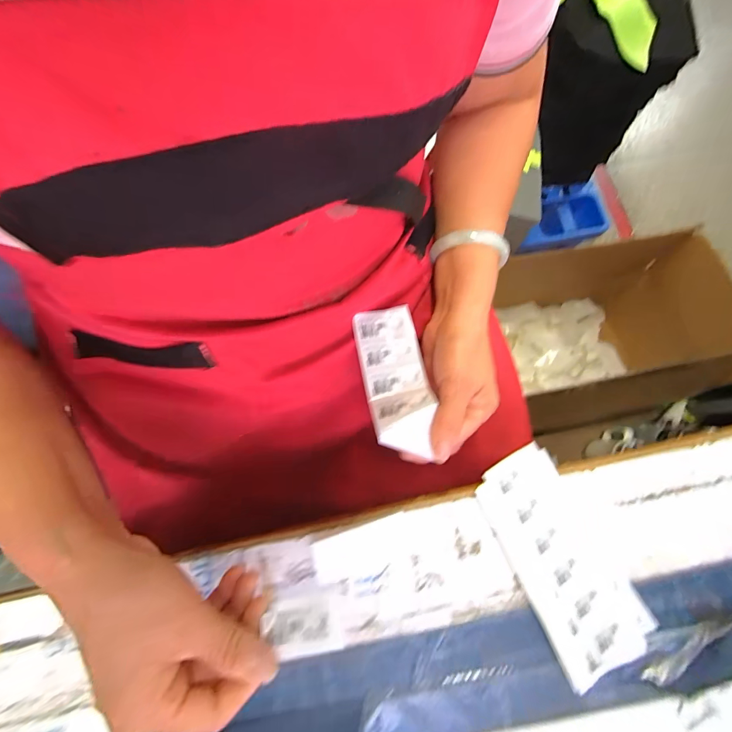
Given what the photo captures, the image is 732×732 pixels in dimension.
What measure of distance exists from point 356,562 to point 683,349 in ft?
2.850

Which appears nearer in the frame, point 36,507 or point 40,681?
point 36,507

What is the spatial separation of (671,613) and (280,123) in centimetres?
43.3

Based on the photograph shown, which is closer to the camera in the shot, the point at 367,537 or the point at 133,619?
the point at 133,619

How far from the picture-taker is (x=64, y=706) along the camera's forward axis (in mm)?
264

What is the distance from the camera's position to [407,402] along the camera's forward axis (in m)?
0.286

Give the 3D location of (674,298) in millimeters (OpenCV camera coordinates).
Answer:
(706, -155, 795)

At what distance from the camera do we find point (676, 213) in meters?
1.332

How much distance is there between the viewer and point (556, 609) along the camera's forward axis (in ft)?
0.875

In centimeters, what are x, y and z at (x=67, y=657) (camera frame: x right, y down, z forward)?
(-23.2, 22.6, 27.0)

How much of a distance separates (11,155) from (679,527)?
0.466 metres

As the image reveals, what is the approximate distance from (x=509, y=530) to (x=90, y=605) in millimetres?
277

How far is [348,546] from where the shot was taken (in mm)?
291

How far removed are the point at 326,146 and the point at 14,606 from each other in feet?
1.363

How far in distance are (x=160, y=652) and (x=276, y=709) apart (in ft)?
0.449

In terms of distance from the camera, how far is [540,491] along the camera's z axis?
0.285 m

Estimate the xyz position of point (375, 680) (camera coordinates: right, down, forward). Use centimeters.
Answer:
(0.7, 23.8, 26.3)

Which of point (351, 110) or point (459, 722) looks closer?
point (351, 110)

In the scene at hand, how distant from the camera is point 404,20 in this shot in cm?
15.6

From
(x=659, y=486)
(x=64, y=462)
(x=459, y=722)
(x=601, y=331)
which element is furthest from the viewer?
(x=601, y=331)

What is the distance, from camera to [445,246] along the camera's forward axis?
0.310 m

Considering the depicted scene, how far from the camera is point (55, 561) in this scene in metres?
0.181

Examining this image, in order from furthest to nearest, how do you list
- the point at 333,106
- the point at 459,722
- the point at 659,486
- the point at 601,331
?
the point at 601,331 → the point at 659,486 → the point at 459,722 → the point at 333,106
